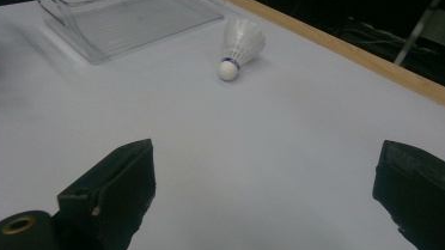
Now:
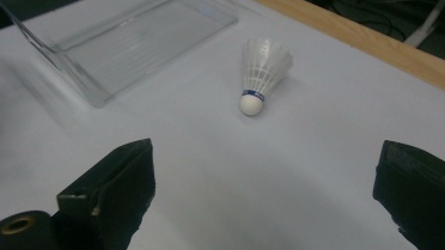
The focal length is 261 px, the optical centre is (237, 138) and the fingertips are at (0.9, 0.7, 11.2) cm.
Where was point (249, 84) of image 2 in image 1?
[227, 54]
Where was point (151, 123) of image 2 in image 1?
[141, 81]
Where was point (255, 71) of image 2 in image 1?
[232, 43]
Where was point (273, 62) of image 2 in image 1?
[248, 39]
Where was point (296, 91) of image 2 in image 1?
[267, 68]
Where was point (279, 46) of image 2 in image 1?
[254, 25]
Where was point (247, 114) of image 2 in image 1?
[225, 79]
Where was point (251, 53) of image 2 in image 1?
[231, 30]
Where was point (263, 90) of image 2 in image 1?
[239, 60]
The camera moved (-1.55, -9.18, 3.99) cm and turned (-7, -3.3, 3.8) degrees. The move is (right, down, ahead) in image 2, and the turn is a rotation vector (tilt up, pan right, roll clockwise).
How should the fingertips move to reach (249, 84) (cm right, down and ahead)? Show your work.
In image 1: (227, 54)
Lens distortion: small
With the camera's turn undone = (227, 54) rotated by (7, 3.3, -3.8) degrees = (235, 18)
Disparity in y = 18 - 84 = -66 px
Pixels from centre = 18 - 138 = -120 px
Depth = (focal length · move down - pixels from centre · move ahead) / disparity = (261 · (-9.18) - (-120) · 3.99) / (-66) = (-2395.98 - (-478.8)) / (-66) = -1917.18 / (-66) = 29.0 cm
Right of the camera = (x - centre x) · depth / focal length = (249 - 237) · 29.0 / 261 = 1.3 cm
Down from the camera = (y - centre y) · depth / focal length = (84 - 138) · 29.0 / 261 = -6.0 cm
Offset = (right, down, depth) - fingertips = (1.3, -6.0, 29.0) - (0.9, 0.7, 11.2) = (0.4, -6.7, 17.8) cm
Would the fingertips close on that exact spot? no
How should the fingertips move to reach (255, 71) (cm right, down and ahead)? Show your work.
In image 1: (232, 43)
Lens distortion: small
With the camera's turn undone = (232, 43) rotated by (7, 3.3, -3.8) degrees = (239, 5)
Disparity in y = 5 - 71 = -66 px
Pixels from centre = 5 - 138 = -133 px
Depth = (focal length · move down - pixels from centre · move ahead) / disparity = (261 · (-9.18) - (-133) · 3.99) / (-66) = (-2395.98 - (-530.67)) / (-66) = -1865.31 / (-66) = 28.3 cm
Right of the camera = (x - centre x) · depth / focal length = (255 - 237) · 28.3 / 261 = 2.0 cm
Down from the camera = (y - centre y) · depth / focal length = (71 - 138) · 28.3 / 261 = -7.3 cm
Offset = (right, down, depth) - fingertips = (2.0, -7.3, 28.3) - (0.9, 0.7, 11.2) = (1.1, -8.0, 17.1) cm
Would the fingertips close on that exact spot? no
